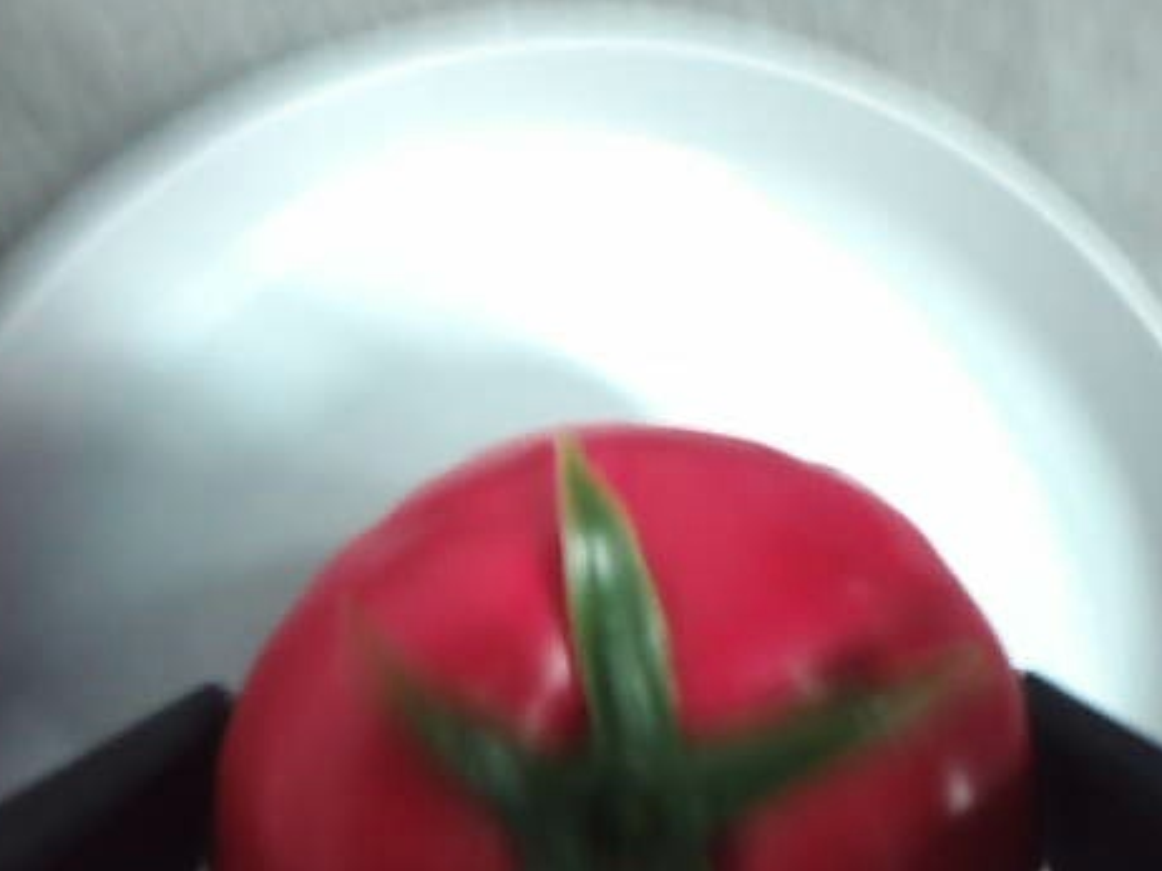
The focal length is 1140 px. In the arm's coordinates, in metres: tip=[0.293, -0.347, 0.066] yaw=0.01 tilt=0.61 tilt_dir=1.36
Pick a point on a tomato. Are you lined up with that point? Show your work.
Tomato: pixel (637, 741)
Where the gripper would land, going straight down: (633, 709)
Offset right in the picture ≈ -0.004 m
Offset up in the picture ≈ -0.003 m
Picture right, in the arm's axes = (cos(yaw), sin(yaw)) = (cos(0.01), sin(0.01)) = (1.000, 0.010)
Picture up, in the arm's axes = (-sin(yaw), cos(yaw)) = (-0.010, 1.000)
Move = offset right × picture right + offset up × picture up = -0.004 × (1.000, 0.010) + (-0.003) × (-0.010, 1.000) = (-0.004, -0.003) m
Goal = tip + move = (0.293, -0.347) + (-0.004, -0.003) = (0.289, -0.350) m
Length of the move = √((-0.004)² + (-0.003)²) = 0.005 m
Lined up (within 0.02 m)? 0.005 < 0.02, so yes
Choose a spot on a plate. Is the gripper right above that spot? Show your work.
Plate: pixel (446, 237)
Where the gripper would land, going straight down: (633, 709)
Offset right in the picture ≈ -0.021 m
Offset up in the picture ≈ 0.065 m
Picture right, in the arm's axes = (cos(yaw), sin(yaw)) = (cos(0.01), sin(0.01)) = (1.000, 0.010)
Picture up, in the arm's axes = (-sin(yaw), cos(yaw)) = (-0.010, 1.000)
Move = offset right × picture right + offset up × picture up = -0.021 × (1.000, 0.010) + 0.065 × (-0.010, 1.000) = (-0.022, 0.065) m
Goal = tip + move = (0.293, -0.347) + (-0.022, 0.065) = (0.271, -0.282) m
Length of the move = √((-0.022)² + 0.065²) = 0.069 m
Lined up (within 0.02 m)? 0.069 ≥ 0.02, so no
